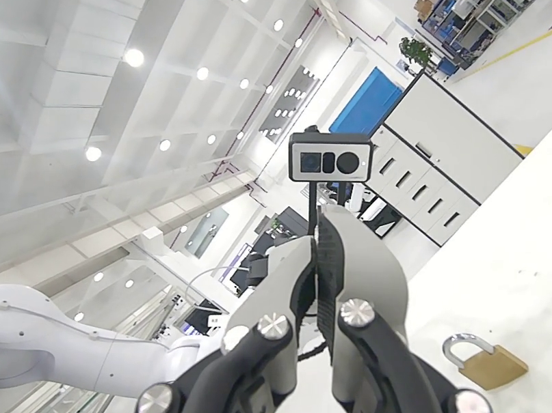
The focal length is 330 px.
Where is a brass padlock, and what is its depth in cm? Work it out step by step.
Position in the image: (491, 368)
Opposite edges: (448, 337), (511, 381)
Size in pixels = √((511 − 448)² + (381 − 337)²) = 77 px
True size ≈ 6.0 cm
Distance from the camera = focal length × true size ÷ size in pixels = 330 × 6.0 ÷ 77 = 25.7 cm
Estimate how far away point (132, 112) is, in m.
3.886
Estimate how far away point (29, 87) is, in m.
2.808
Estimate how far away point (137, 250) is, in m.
4.883
